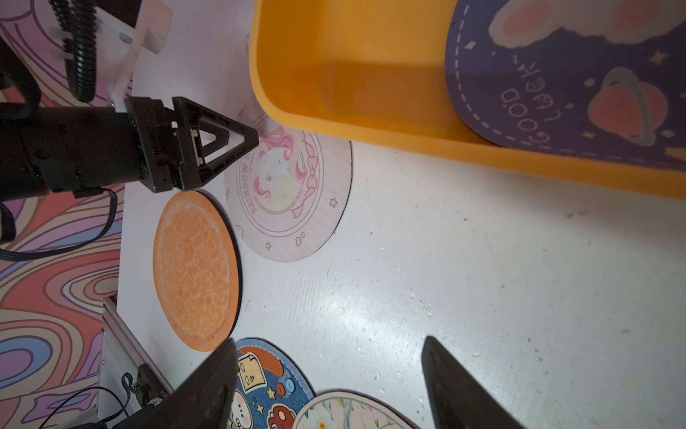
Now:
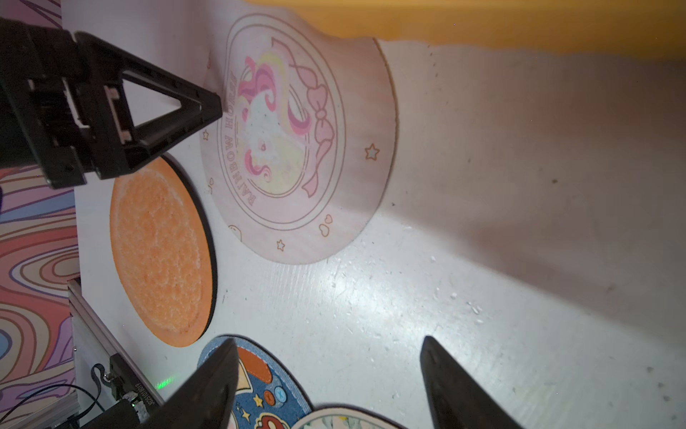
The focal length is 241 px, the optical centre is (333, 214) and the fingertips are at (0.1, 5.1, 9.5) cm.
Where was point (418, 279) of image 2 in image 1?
[389, 285]
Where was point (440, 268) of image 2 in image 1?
[403, 277]
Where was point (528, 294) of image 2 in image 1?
[457, 293]
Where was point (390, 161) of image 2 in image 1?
[342, 210]
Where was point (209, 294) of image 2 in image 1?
[235, 303]
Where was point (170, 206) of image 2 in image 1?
[208, 233]
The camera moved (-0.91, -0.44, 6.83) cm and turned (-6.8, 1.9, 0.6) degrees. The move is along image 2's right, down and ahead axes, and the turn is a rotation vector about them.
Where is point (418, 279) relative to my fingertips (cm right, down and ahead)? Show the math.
Match in image 1: (389, 285)
Lens distortion: small
Corrected for the turn = (389, 285) rotated by (6.8, -1.9, -0.6) degrees = (380, 254)
Parallax in x = 380 - 418 = -38 px
Pixels from centre = 380 - 333 = 47 px
Depth = (focal length * move right - pixels from centre * move ahead) / parallax = (241 * (-0.91) - 47 * 6.83) / (-38) = (-219.31 - 321.01) / (-38) = -540.32 / (-38) = 14.2 cm
Right of the camera ~ 5.0 cm
Down from the camera ~ 3.6 cm
Offset = (right, down, depth) - fingertips = (5.0, 3.6, 14.2) - (0.1, 5.1, 9.5) = (4.9, -1.5, 4.7) cm
Between the fingers? no
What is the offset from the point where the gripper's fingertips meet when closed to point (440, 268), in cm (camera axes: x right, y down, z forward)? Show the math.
Match in image 1: (403, 277)
Lens distortion: small
Corrected for the turn = (403, 277) rotated by (6.8, -1.9, -0.6) degrees = (393, 246)
Parallax in x = 393 - 440 = -47 px
Pixels from centre = 393 - 333 = 60 px
Depth = (focal length * move right - pixels from centre * move ahead) / parallax = (241 * (-0.91) - 60 * 6.83) / (-47) = (-219.31 - 409.8) / (-47) = -629.11 / (-47) = 13.4 cm
Right of the camera ~ 6.0 cm
Down from the camera ~ 2.8 cm
Offset = (right, down, depth) - fingertips = (6.0, 2.8, 13.4) - (0.1, 5.1, 9.5) = (5.9, -2.3, 3.9) cm
Between the fingers? no
